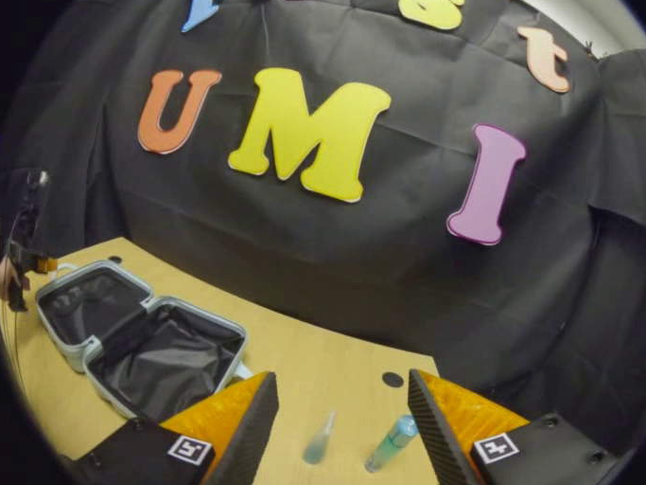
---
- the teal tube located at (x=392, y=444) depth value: 33.0 centimetres
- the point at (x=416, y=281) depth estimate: 77.7 centimetres
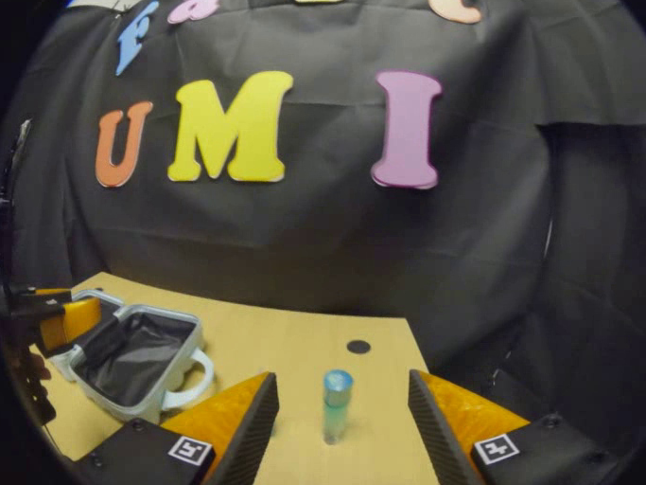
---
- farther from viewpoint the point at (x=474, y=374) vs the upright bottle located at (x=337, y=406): the point at (x=474, y=374)
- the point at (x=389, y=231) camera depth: 78.2 centimetres
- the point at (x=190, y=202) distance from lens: 84.0 centimetres
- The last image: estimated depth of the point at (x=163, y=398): 40.5 centimetres
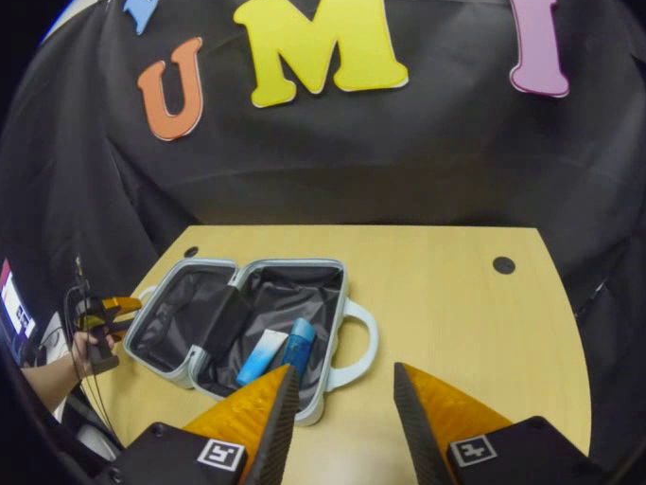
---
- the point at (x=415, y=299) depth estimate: 57.4 centimetres
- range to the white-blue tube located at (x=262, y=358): 47.0 centimetres
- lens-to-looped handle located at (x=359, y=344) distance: 51.5 centimetres
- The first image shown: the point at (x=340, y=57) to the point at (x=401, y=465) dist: 106.3 centimetres
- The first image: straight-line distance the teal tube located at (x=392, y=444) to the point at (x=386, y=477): 13.9 centimetres
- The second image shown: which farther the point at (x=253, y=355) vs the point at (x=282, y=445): the point at (x=253, y=355)
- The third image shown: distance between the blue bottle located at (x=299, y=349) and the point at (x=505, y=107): 69.2 centimetres
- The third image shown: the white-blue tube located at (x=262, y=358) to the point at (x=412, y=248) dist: 44.3 centimetres
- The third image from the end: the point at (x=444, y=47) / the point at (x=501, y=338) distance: 95.0 centimetres
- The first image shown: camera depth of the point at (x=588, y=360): 59.5 centimetres
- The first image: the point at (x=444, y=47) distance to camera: 64.6 centimetres
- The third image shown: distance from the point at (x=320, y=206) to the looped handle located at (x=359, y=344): 44.7 centimetres
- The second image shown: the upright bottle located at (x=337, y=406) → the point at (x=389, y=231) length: 53.4 centimetres
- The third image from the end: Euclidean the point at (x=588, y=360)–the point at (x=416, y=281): 62.4 centimetres
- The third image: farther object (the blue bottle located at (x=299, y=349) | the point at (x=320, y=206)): the point at (x=320, y=206)
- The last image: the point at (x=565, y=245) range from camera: 69.7 centimetres
